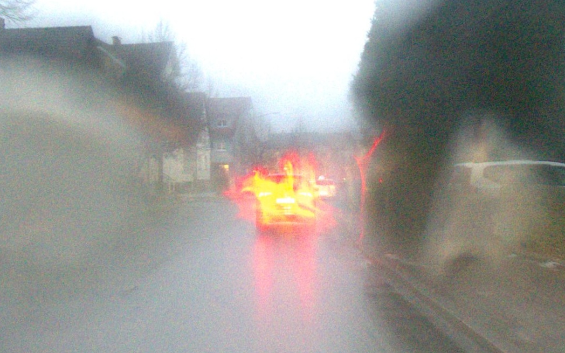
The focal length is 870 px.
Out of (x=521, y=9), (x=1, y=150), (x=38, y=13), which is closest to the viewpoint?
(x=38, y=13)

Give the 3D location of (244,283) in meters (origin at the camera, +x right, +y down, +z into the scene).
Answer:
(-0.54, 1.45, 12.35)

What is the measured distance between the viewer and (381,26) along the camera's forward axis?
23601 mm

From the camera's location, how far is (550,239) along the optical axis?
1394 cm

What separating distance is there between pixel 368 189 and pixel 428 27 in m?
46.7

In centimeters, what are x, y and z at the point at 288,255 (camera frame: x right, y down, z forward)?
(17, 217, 2512)

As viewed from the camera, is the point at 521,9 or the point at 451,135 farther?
the point at 451,135

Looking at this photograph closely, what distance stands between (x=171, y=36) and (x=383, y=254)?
38.3 metres

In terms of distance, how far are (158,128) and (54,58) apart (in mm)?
16381

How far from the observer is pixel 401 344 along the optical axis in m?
7.84

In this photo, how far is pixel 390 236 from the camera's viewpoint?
20.7 m

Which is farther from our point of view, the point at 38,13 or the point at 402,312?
the point at 38,13

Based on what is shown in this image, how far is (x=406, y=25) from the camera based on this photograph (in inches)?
877

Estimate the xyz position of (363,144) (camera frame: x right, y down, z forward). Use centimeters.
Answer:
(369, -141, 3964)

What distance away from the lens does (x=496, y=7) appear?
69.6 feet

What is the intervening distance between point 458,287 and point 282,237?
14.4 m

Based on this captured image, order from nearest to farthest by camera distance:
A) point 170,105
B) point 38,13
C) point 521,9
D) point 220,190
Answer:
point 38,13
point 521,9
point 170,105
point 220,190

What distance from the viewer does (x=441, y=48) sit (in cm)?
2153

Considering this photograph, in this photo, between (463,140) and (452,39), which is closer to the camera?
(452,39)

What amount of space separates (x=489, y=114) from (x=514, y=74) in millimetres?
1086

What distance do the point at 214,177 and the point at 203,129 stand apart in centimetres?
1243

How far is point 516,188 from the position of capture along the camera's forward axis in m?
15.6

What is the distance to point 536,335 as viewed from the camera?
25.2 ft
